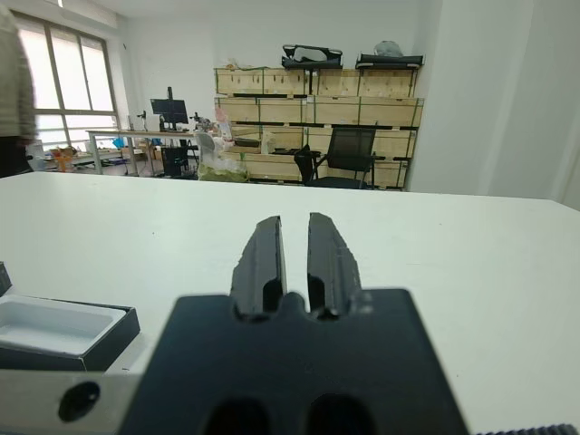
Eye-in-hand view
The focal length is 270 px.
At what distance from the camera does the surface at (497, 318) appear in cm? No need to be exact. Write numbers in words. Twenty-three centimetres.
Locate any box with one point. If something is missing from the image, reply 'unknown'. (53, 331)
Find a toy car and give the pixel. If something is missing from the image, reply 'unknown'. unknown
